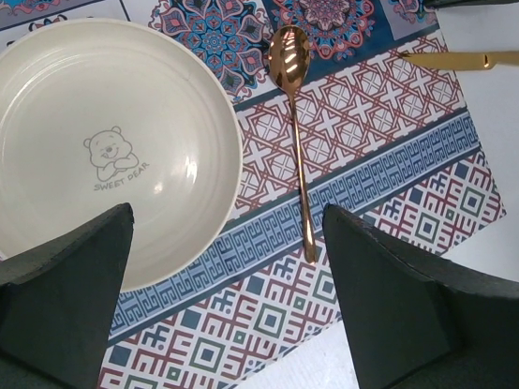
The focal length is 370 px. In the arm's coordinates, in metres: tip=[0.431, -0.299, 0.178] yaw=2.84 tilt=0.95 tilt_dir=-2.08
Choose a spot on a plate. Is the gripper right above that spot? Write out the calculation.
Plate: at (96, 114)
Spot straight below the gripper: (175, 196)
Error right in the picture ≈ -0.063 m
Error up in the picture ≈ 0.065 m
Picture right, in the arm's axes = (cos(yaw), sin(yaw)) = (cos(2.84), sin(2.84)) = (-0.955, 0.297)
Picture up, in the arm's axes = (-sin(yaw), cos(yaw)) = (-0.297, -0.955)
Move = error right * picture right + error up * picture up = -0.063 * (-0.955, 0.297) + 0.065 * (-0.297, -0.955) = (0.041, -0.081) m
New position = tip + move = (0.431, -0.299) + (0.041, -0.081) = (0.472, -0.380) m
Distance to move = sqrt(0.041^2 + (-0.081)^2) = 0.091 m
Lined up (within 0.02 m)? 0.091 >= 0.02, so no
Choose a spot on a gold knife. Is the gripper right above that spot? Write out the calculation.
Gold knife: at (450, 60)
Spot straight below the gripper: (175, 196)
Error right in the picture ≈ 0.278 m
Error up in the picture ≈ 0.136 m
Picture right, in the arm's axes = (cos(yaw), sin(yaw)) = (cos(2.84), sin(2.84)) = (-0.955, 0.297)
Picture up, in the arm's axes = (-sin(yaw), cos(yaw)) = (-0.297, -0.955)
Move = error right * picture right + error up * picture up = 0.278 * (-0.955, 0.297) + 0.136 * (-0.297, -0.955) = (-0.306, -0.047) m
New position = tip + move = (0.431, -0.299) + (-0.306, -0.047) = (0.125, -0.346) m
Distance to move = sqrt((-0.306)^2 + (-0.047)^2) = 0.310 m
Lined up (within 0.02 m)? 0.310 >= 0.02, so no
